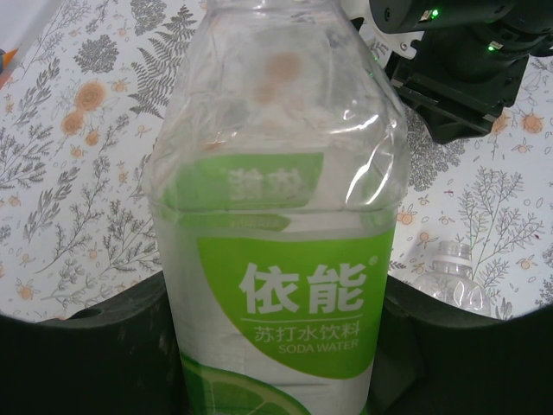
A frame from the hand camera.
- Estimate the green label @ 304,300's real width, not how big it looks in the image. (Unit: millimeters)
- 35mm.
- Compute the depth of the green label @ 304,300 in camera coordinates. (Unit: millimeters)
- 68mm.
